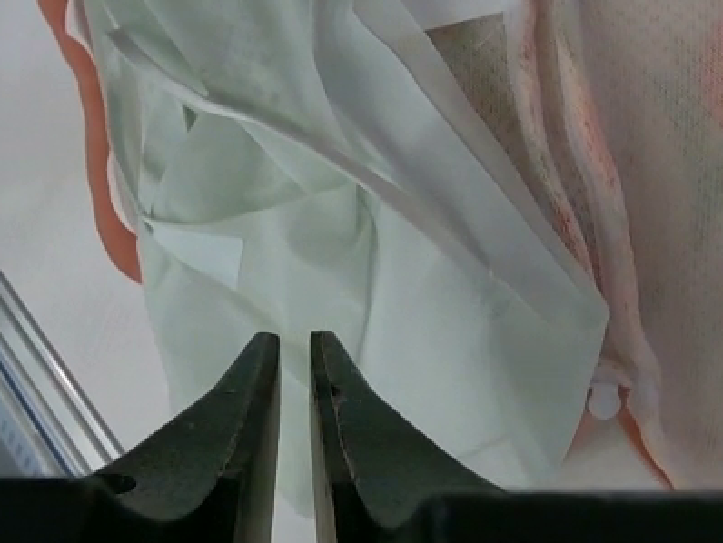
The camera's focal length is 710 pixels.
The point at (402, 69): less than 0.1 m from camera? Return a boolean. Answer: false
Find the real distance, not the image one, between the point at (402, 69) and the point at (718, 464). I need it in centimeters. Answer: around 12.4 cm
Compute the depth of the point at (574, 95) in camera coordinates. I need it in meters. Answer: around 0.166 m
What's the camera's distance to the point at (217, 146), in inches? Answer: around 7.6 in
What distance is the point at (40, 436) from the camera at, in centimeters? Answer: around 45.3 cm
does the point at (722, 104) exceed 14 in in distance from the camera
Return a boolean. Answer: false
